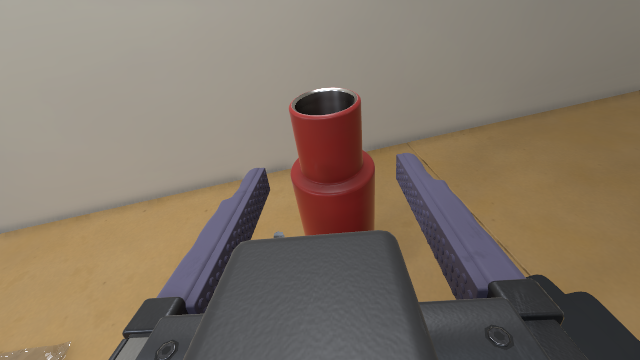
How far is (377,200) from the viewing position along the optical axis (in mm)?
468

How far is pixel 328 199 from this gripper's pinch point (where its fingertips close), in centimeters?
4.8

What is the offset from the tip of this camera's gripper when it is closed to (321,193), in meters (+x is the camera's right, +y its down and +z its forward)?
(-0.006, 0.015, 0.043)

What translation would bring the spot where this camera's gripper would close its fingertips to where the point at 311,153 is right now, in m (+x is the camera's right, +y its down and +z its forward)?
(-0.013, -0.015, 0.032)

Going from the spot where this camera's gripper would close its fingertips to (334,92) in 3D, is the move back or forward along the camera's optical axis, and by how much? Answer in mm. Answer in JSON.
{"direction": "forward", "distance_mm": 48}

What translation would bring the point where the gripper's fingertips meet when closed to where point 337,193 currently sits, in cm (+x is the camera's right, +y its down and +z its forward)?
(0.7, 1.5, 4.1)

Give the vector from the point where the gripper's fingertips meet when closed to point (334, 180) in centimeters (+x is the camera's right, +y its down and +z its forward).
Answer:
(0.5, 0.5, 4.5)

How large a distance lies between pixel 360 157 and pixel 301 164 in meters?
0.049

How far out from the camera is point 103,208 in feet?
1.813

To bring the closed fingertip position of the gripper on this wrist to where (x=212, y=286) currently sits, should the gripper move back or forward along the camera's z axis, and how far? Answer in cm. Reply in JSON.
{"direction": "back", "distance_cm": 7.8}

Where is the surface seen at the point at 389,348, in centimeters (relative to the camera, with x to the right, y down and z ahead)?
(0.8, 1.9, 3.1)

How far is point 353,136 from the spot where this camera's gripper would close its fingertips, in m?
0.043

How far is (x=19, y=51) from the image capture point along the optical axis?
374 millimetres

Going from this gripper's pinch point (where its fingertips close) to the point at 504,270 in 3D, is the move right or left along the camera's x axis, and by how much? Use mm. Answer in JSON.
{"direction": "right", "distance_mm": 46}

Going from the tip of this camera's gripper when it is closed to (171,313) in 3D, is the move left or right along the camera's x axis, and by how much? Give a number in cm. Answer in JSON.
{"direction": "left", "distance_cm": 4.8}

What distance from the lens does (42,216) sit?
1.754 ft

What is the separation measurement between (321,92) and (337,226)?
114mm

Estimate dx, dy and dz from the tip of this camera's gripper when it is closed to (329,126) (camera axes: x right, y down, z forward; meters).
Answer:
(0.000, -0.032, 0.014)

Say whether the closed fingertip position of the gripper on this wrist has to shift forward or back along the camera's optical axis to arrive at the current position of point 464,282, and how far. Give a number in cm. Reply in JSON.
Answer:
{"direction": "back", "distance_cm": 8.9}
